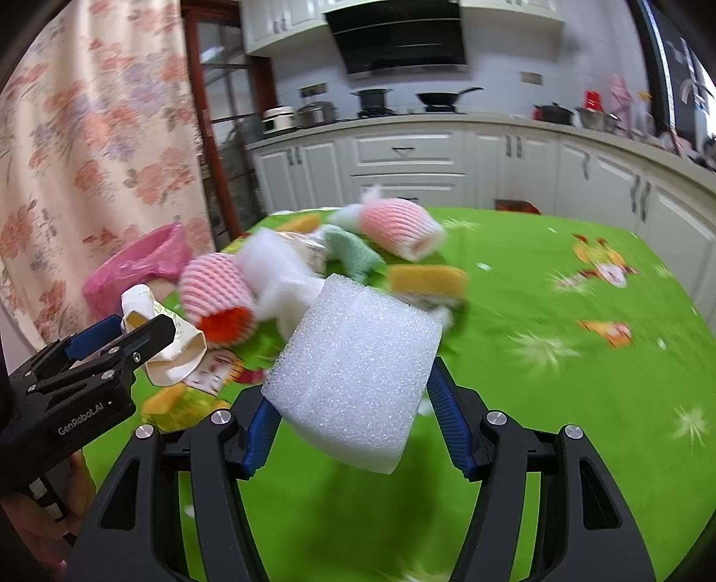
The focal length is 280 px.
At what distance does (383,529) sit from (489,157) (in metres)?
1.71

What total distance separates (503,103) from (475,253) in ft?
6.50

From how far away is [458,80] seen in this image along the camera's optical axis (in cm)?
147.3

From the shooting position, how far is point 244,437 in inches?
2.64

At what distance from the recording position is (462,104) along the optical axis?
157.7 centimetres

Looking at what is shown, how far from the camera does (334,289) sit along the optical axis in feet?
0.36

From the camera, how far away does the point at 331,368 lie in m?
0.09

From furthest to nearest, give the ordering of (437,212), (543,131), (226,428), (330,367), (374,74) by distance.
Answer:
(374,74) → (543,131) → (437,212) → (330,367) → (226,428)

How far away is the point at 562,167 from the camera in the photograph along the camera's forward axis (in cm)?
112.0

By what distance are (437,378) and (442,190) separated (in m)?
1.68

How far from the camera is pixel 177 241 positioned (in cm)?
38.4

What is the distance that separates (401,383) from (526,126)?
1710 mm

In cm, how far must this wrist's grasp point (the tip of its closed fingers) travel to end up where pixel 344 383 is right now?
4.3

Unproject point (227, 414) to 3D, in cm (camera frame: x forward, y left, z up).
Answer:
(7.3, 4.1, -3.7)

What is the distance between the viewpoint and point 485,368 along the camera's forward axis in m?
0.19

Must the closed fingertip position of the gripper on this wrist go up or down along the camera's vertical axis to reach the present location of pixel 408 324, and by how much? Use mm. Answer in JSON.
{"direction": "up", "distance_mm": 26}

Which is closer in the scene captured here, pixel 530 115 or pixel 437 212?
pixel 437 212

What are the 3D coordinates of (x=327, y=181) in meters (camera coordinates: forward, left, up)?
(1.768, 0.219, 0.776)

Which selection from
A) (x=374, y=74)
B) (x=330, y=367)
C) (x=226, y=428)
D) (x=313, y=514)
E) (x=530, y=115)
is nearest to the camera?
(x=226, y=428)

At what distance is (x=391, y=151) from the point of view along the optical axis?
1.52 metres

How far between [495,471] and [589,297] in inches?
11.32

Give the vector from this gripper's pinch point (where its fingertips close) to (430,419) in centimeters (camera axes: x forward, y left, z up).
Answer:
(3.8, -4.6, -4.6)

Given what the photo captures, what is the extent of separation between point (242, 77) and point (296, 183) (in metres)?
1.21

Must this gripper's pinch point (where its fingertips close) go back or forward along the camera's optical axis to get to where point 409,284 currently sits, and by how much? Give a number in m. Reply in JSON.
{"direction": "forward", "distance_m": 0.097}

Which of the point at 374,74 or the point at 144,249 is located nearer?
the point at 144,249

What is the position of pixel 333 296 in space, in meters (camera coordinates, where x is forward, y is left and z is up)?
(0.109, 0.010, 0.000)

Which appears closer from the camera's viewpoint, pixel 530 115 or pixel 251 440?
pixel 251 440
